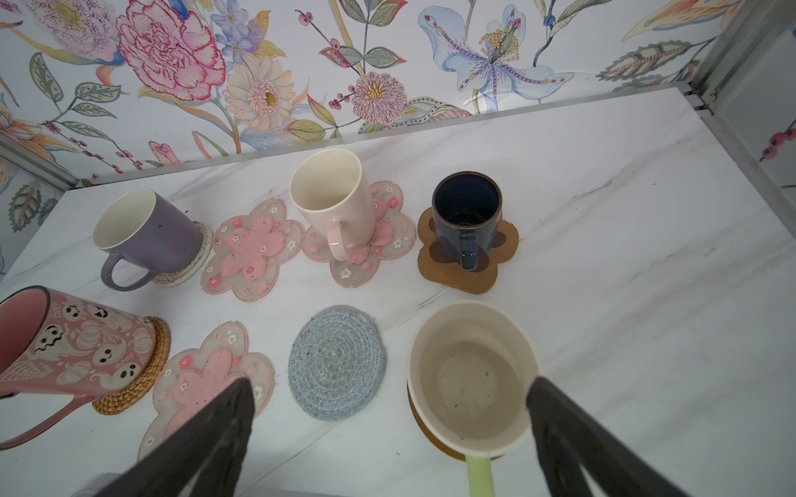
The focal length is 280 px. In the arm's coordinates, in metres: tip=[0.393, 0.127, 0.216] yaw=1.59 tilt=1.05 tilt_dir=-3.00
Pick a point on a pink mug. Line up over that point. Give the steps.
Pink mug: pixel (78, 344)
Where the gripper would land: (417, 407)
Error right in the picture ≈ -0.337 m
Error up in the picture ≈ 0.057 m
Picture right, in the arm's axes = (cos(yaw), sin(yaw)) = (cos(1.59), sin(1.59)) = (-0.019, 1.000)
Picture up, in the arm's axes = (-sin(yaw), cos(yaw)) = (-1.000, -0.019)
Move = error right · picture right + error up · picture up = -0.337 · (-0.019, 1.000) + 0.057 · (-1.000, -0.019) = (-0.051, -0.338) m
Goal = tip + move = (0.393, 0.127) + (-0.051, -0.338) = (0.342, -0.211) m
Length of the move = √((-0.051)² + (-0.338)²) = 0.342 m
Lined up already (within 0.02 m)? 0.342 ≥ 0.02, so no
